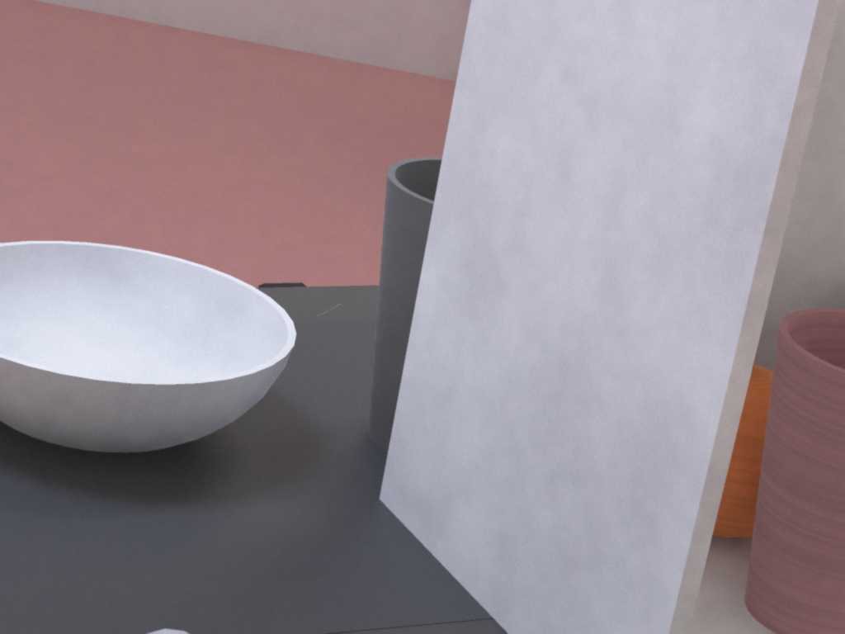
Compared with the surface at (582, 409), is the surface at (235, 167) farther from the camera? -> yes
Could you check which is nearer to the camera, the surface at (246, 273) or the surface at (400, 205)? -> That would be the surface at (400, 205).
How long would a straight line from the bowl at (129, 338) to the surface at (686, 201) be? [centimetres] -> About 32.3cm apart.
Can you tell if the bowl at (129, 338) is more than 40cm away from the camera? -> yes
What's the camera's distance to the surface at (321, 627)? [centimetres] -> I'd estimate 77.6cm.
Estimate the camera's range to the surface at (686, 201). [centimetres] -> Somewhere near 70.0cm.
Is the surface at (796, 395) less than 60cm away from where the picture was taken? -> no
